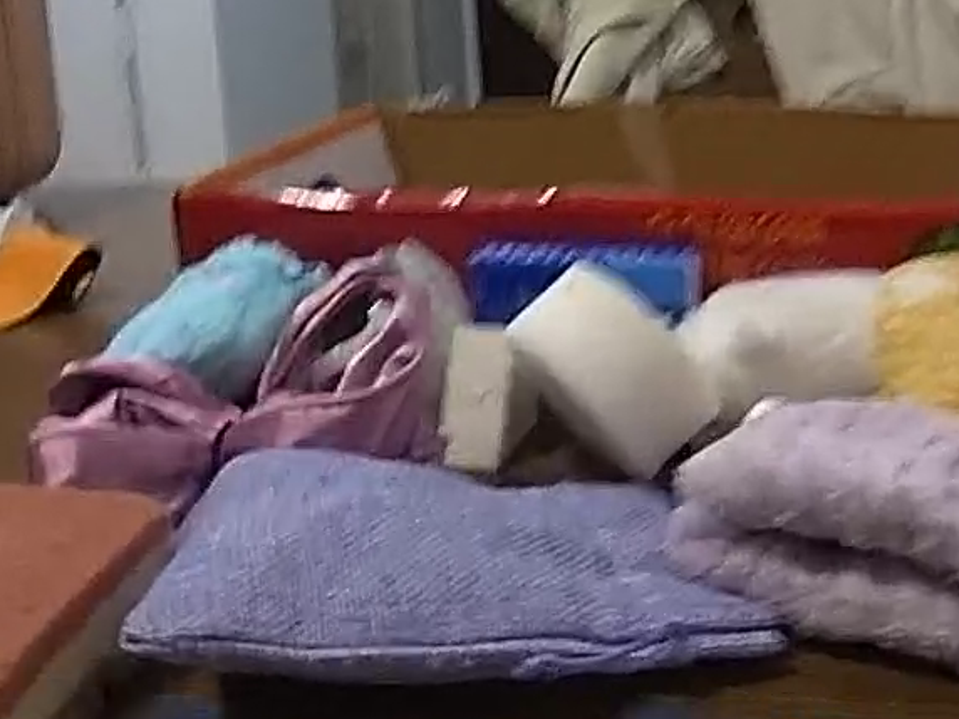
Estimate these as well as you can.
To bring the red cardboard box near 539,160 to the light blue fluffy cloth near 222,319, should the robot move it toward the left or the right side of the image?
left

For the lilac towel near 316,562 to end up horizontally centred in the image, which way sideways does it need to move?
right

Judging by the image, which way, down or up, should the red cardboard box near 539,160 go to reach the light blue fluffy cloth near 222,319?
down

Look at the lilac towel near 316,562. Is the red cardboard box near 539,160 closer to the camera than that, or farther?
farther

Assuming the lilac towel near 316,562 stays put, should the light blue fluffy cloth near 222,319 be carried down or up in the picture to reach it?
down

